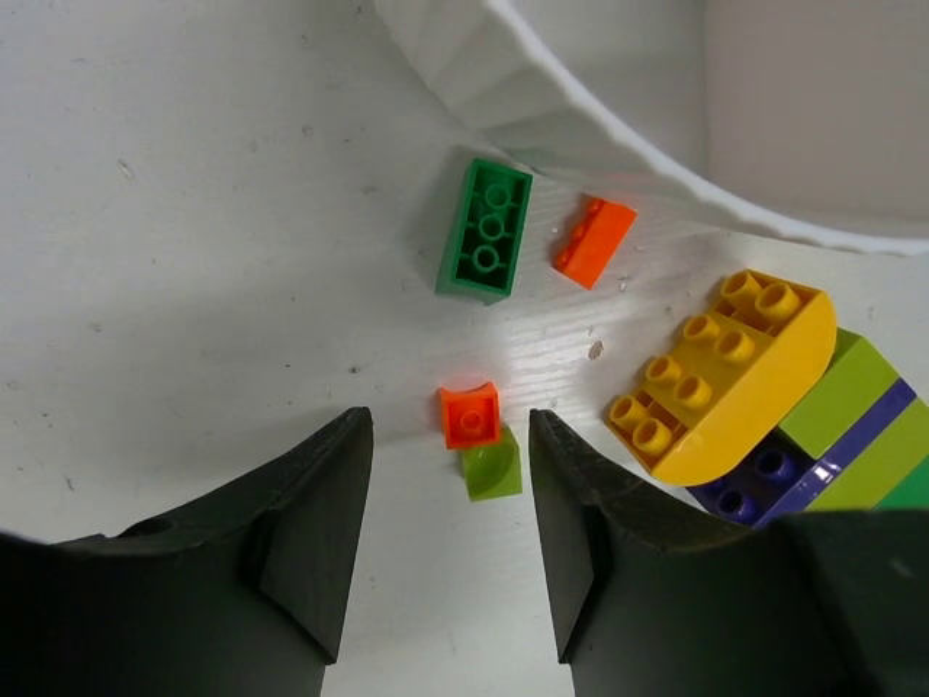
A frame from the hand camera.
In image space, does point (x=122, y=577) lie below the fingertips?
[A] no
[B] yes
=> B
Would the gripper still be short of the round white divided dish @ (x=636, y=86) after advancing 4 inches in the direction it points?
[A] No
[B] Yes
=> A
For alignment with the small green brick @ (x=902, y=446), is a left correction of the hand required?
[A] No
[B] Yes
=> A
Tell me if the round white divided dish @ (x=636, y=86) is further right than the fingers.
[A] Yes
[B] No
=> A
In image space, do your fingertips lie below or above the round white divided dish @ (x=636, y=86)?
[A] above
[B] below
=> B
